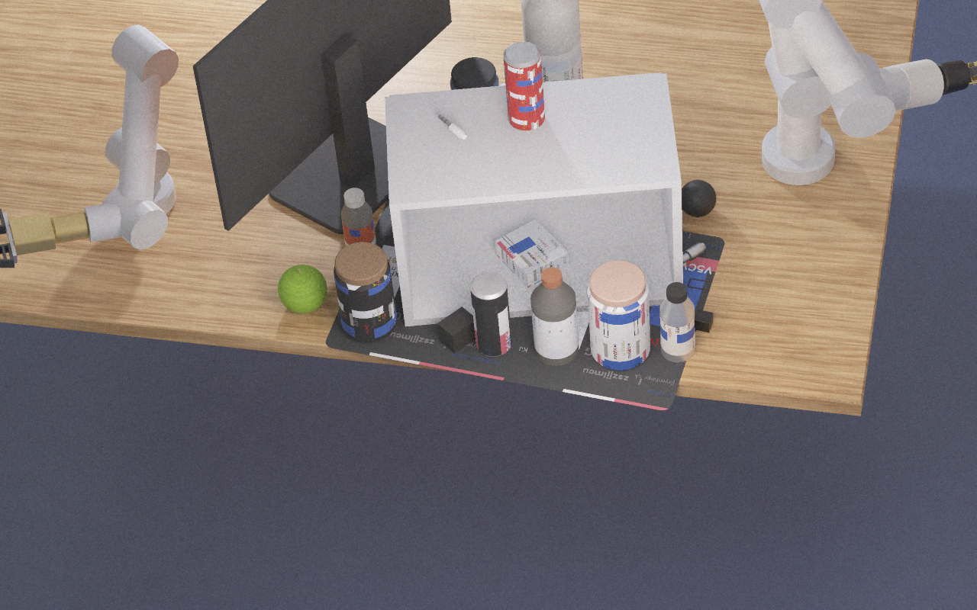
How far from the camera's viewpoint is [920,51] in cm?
555.3

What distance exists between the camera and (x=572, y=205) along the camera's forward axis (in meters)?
4.317

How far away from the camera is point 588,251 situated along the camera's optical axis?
425.2cm

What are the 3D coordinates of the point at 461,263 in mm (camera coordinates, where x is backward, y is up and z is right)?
(-4252, 62, -41)

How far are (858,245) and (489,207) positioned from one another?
561mm

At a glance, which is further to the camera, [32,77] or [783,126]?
[32,77]

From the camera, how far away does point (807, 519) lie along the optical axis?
4.816 metres

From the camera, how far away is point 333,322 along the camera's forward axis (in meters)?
4.208

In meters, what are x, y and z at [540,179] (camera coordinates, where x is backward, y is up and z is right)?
(-4.011, 0.178, 0.074)

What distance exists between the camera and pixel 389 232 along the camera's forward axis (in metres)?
4.321

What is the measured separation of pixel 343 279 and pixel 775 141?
2.406 ft

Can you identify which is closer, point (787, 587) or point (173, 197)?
point (173, 197)

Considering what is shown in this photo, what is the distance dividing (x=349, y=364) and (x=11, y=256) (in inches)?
43.60

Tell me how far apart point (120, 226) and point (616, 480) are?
1.140 m

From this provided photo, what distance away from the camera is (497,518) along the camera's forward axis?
4.861 metres

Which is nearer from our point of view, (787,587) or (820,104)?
(820,104)

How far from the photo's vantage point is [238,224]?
4.354m
